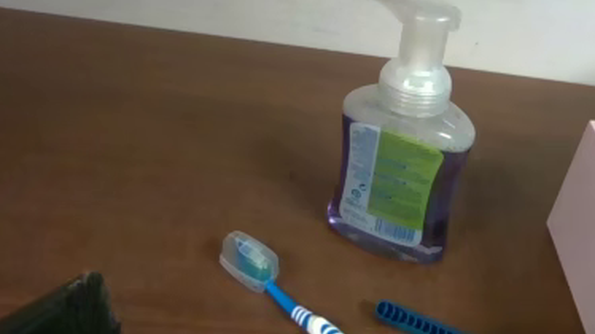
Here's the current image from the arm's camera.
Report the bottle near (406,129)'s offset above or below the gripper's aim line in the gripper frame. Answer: Down: 0.063 m.
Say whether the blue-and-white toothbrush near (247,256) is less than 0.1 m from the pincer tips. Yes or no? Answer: No.
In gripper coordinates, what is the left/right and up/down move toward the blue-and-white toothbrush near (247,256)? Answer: Left: 0.070 m, then down: 0.134 m.
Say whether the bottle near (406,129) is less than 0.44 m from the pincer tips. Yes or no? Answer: Yes.
